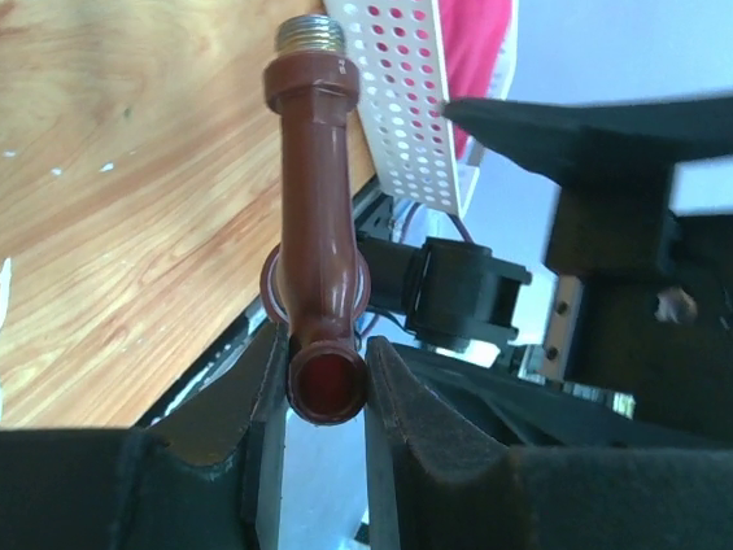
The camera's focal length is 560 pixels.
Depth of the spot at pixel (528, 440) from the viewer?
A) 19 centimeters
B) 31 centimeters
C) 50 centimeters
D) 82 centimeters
A)
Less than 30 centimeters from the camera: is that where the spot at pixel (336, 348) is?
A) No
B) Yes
B)
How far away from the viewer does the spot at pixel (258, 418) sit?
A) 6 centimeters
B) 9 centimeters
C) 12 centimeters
B)
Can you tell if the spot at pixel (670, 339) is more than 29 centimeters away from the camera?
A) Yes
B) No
B)
